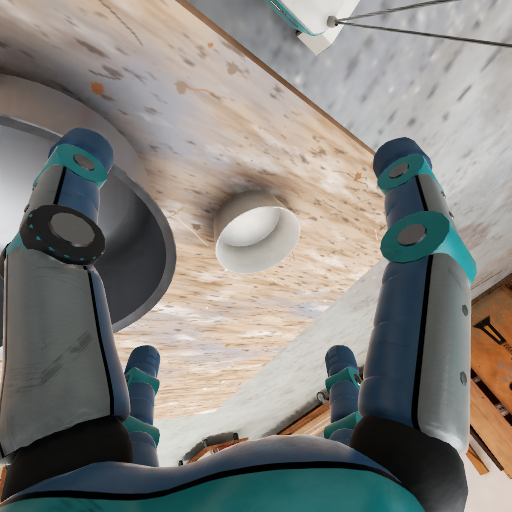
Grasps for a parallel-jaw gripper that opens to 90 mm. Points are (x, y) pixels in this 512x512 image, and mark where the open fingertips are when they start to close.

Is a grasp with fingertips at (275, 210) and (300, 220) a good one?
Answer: No

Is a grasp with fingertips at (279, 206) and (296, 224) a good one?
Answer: No

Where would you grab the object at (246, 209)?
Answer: [[203, 257], [239, 243]]

